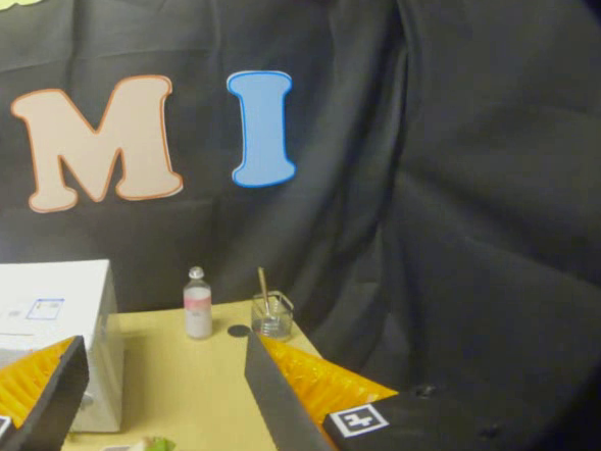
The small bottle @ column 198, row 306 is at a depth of 0.652 m.
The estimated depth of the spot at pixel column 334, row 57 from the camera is 0.775 m.
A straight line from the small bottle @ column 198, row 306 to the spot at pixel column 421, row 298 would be 0.614 m long.
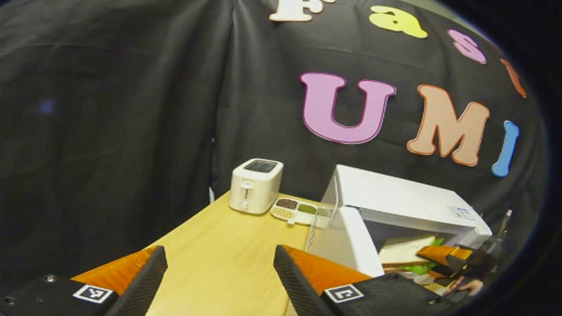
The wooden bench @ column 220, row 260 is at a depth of 0.398 m.
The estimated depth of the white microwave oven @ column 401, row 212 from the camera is 0.315 m.
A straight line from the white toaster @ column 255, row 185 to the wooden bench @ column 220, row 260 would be 0.253 m long.
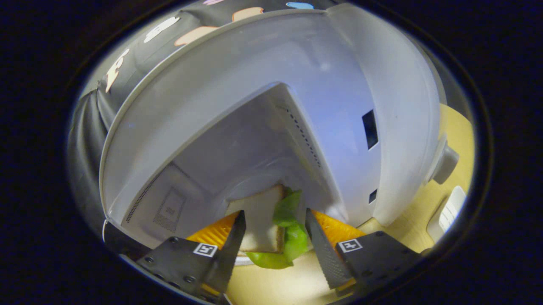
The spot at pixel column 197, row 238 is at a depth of 0.068 m.
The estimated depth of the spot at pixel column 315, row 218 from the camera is 0.102 m.
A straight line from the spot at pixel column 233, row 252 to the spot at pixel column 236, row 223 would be 0.032 m long.
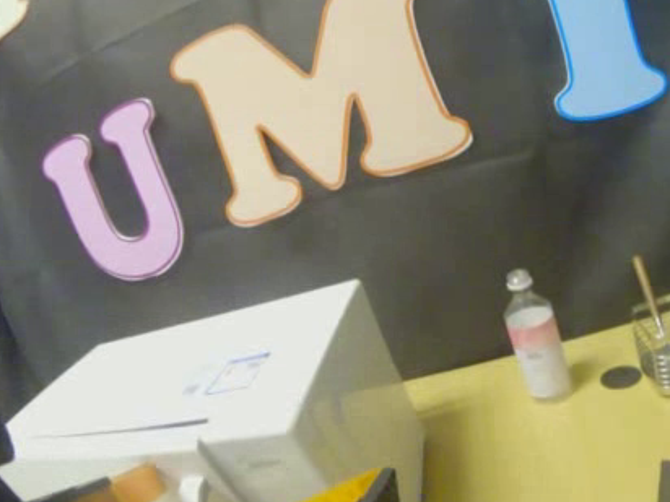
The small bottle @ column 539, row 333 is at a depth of 0.561 m.
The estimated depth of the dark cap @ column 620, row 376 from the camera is 0.558 m.
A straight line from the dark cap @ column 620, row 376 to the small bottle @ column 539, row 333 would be 0.134 m long.
